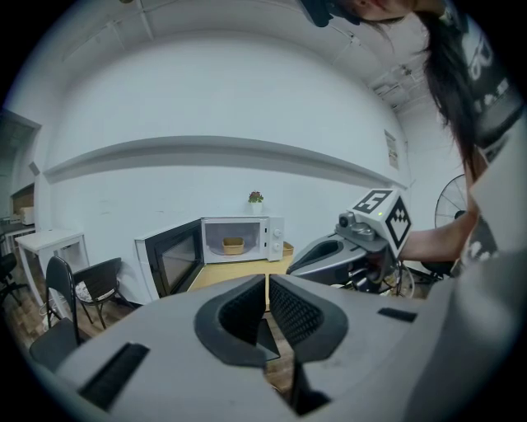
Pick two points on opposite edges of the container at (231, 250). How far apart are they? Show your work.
Real size ≈ 10.8 cm
Edges: (223, 246), (244, 246)
Size in the image = 244 - 223 = 21 px
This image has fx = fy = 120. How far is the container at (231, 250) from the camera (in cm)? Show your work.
Distance from the camera = focal length · real size / size in the image = 120 · 10.8 / 21 = 61.7 cm
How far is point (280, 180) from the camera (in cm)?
99.7
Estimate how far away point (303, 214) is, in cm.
106.6
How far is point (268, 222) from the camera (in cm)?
64.3
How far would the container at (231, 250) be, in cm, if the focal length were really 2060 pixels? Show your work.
Distance from the camera = focal length · real size / size in the image = 2060 · 10.8 / 21 = 1059.4 cm
